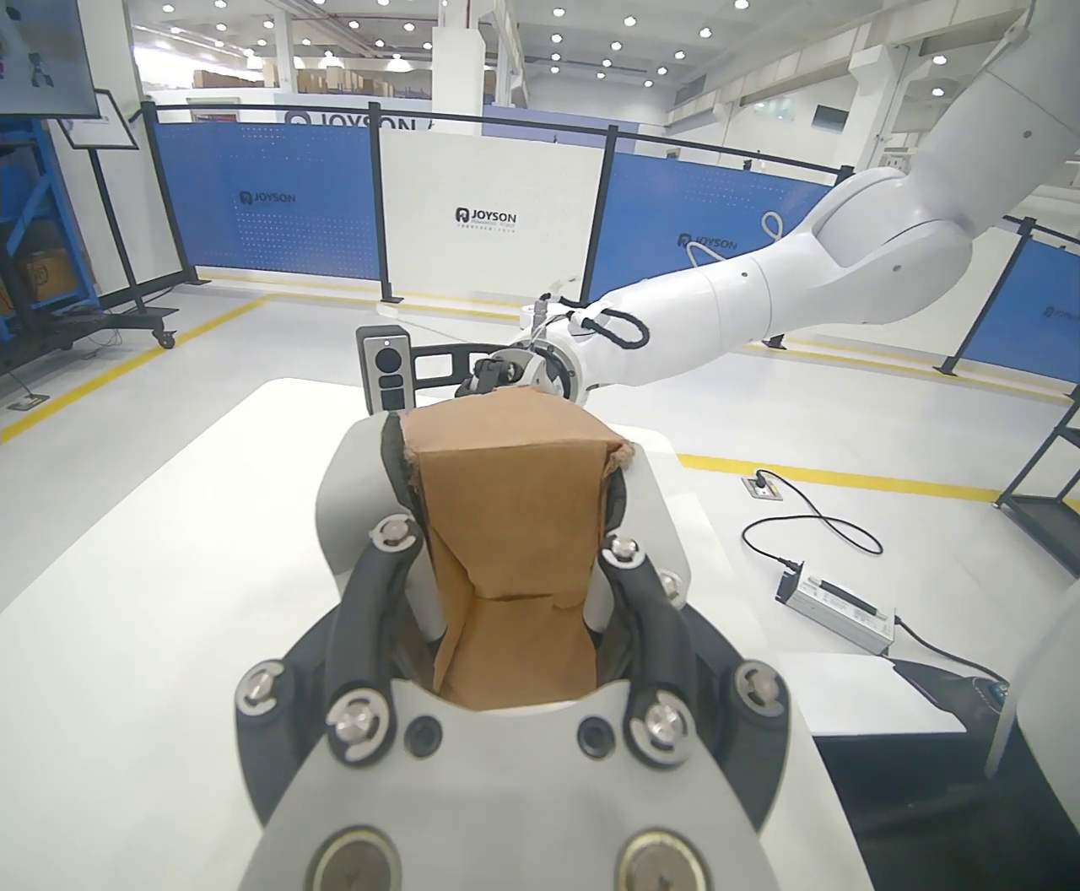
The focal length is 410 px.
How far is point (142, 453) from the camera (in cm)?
131.6
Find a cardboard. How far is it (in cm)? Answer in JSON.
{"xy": [511, 468], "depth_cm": 10.9}
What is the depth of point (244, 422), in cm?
49.2
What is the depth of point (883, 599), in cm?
113.4
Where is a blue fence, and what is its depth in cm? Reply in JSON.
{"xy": [260, 196], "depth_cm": 256.8}
